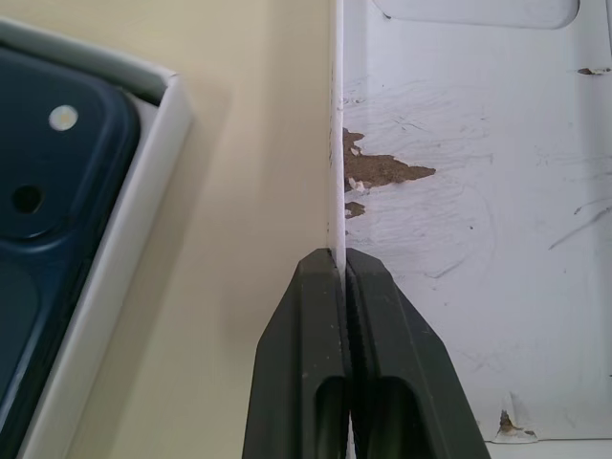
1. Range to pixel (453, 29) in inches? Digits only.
4.6
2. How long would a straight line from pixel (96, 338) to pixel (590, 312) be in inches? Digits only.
5.3
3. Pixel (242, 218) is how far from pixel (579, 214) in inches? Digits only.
4.0
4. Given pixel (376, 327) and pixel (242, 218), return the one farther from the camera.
pixel (242, 218)
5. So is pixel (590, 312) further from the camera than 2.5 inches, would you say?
yes
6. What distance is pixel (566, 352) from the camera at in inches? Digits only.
4.2
